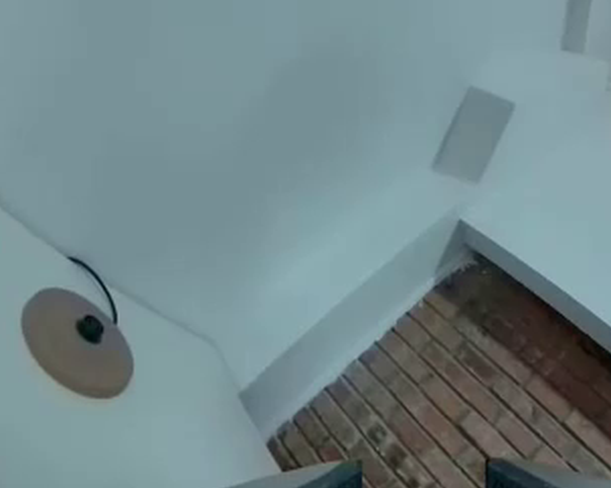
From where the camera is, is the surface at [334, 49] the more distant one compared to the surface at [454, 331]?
No.
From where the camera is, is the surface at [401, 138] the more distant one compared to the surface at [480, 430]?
Yes.
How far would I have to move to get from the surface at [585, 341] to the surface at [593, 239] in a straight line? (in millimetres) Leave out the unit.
242
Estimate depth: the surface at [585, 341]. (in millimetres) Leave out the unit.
464
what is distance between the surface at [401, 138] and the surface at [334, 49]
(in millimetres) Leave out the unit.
249
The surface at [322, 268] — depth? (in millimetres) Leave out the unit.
684
